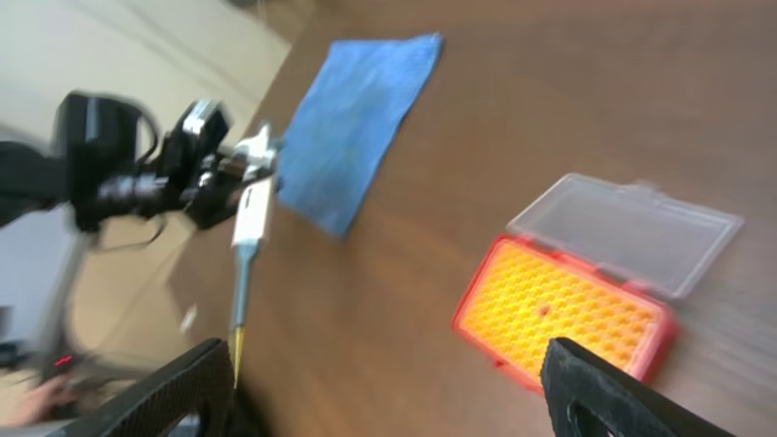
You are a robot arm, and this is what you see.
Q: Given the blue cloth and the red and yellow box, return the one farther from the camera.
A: the blue cloth
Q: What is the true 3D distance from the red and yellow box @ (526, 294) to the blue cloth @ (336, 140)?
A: about 43.0 cm
